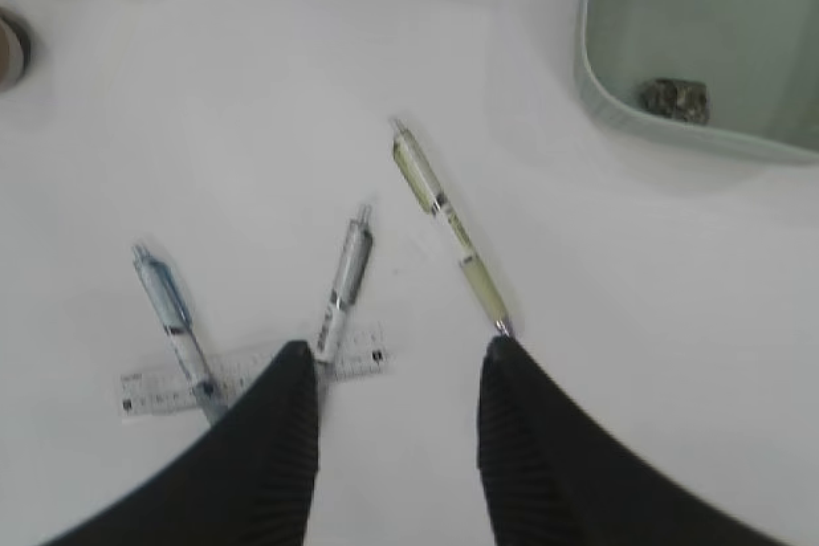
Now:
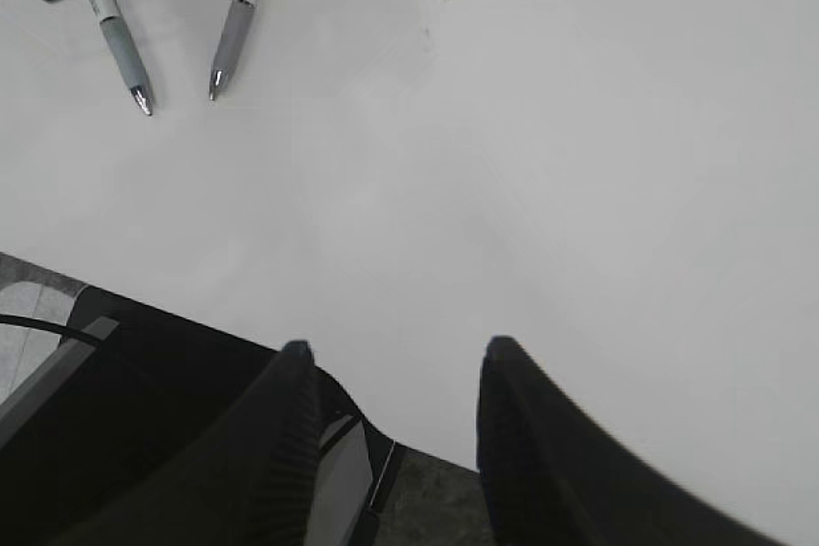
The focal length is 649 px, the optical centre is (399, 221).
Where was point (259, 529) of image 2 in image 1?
on the gripper
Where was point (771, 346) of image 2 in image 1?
out of view
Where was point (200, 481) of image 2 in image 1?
on the gripper
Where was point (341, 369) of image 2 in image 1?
out of view
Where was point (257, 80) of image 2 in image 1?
[341, 431]
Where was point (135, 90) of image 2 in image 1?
hidden
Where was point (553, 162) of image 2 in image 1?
hidden
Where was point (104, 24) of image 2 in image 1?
[195, 389]
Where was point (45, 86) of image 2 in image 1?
[146, 446]
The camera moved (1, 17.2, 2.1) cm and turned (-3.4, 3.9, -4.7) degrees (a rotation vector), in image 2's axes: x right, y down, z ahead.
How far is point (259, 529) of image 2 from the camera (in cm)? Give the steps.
In image 1: it moves with the camera, so can't triangulate
Depth ≈ 7.7 cm
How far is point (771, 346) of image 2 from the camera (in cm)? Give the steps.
In image 1: out of view, so can't triangulate
Depth ≈ 34.3 cm
